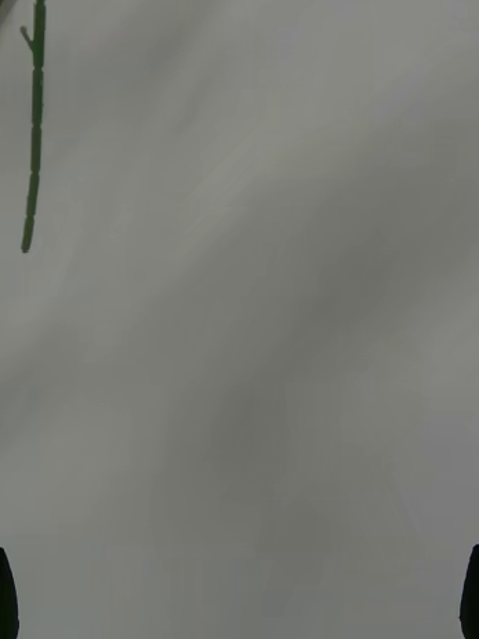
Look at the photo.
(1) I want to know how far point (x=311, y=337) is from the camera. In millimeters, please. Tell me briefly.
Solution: Point (x=311, y=337) appears at a camera distance of 355 mm.
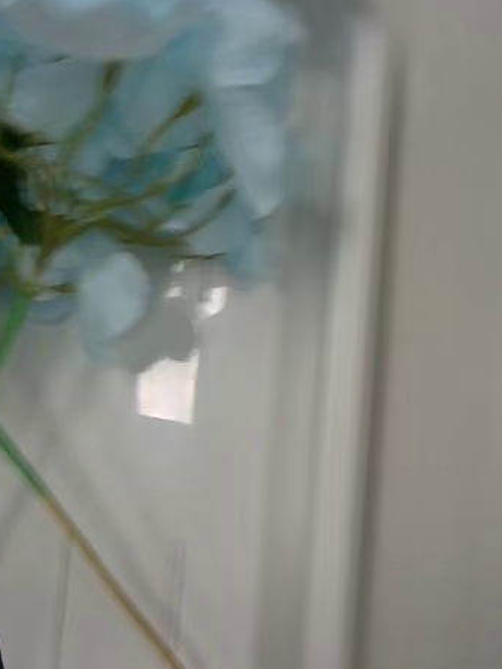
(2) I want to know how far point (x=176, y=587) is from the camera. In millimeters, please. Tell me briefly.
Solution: Point (x=176, y=587) appears at a camera distance of 252 mm.
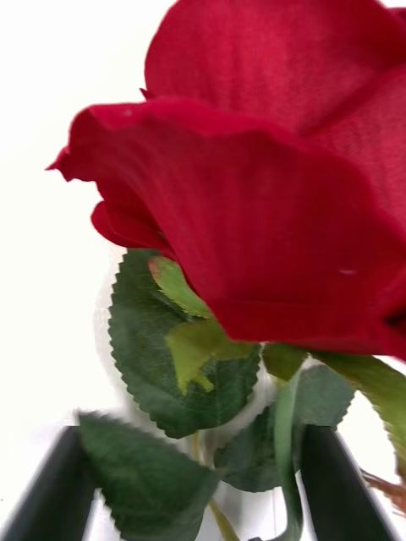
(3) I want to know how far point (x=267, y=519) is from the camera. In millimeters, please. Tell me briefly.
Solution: Point (x=267, y=519) appears at a camera distance of 119 mm.
